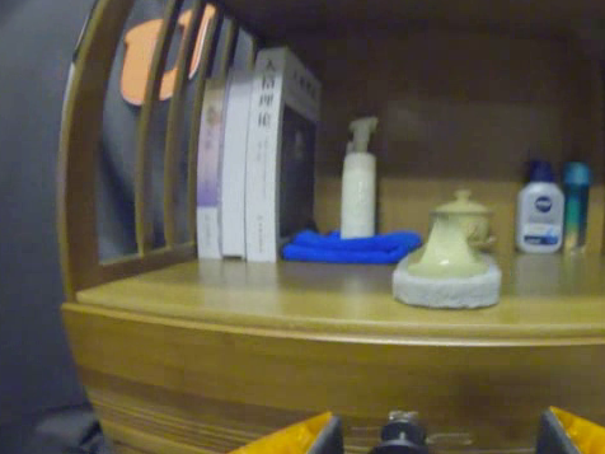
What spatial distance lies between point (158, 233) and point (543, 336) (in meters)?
0.391

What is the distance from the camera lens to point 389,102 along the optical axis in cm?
54.9

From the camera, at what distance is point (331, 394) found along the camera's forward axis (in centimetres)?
22.7

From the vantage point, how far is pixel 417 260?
0.881 ft

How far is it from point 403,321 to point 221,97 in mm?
366

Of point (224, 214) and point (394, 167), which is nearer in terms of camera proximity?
point (224, 214)

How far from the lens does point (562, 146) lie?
0.473 metres

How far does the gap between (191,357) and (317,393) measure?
8.9 cm

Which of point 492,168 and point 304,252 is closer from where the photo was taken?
point 304,252

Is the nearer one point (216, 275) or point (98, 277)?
point (98, 277)

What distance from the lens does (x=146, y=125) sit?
0.385 m

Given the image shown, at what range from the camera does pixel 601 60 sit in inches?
16.95

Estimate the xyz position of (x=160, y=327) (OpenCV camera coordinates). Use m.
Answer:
(-0.102, 0.073, 0.261)

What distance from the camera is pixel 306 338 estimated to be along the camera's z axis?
9.00 inches

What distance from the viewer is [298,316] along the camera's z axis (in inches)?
9.77

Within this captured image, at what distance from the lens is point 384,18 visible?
498mm

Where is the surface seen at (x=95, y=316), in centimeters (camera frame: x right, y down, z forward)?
(-16.8, 7.0, 28.1)

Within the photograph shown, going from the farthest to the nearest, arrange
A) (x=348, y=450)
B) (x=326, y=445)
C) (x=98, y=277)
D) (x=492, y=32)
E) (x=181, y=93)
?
(x=492, y=32), (x=181, y=93), (x=98, y=277), (x=348, y=450), (x=326, y=445)

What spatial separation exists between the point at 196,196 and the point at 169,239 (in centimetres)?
6.9

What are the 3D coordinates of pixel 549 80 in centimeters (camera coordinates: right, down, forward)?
(32.9, -25.3, 47.2)

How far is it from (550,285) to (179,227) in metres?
0.390

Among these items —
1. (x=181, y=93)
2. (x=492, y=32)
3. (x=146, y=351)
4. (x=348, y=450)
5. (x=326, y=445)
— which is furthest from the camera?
(x=492, y=32)

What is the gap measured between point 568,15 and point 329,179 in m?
0.423
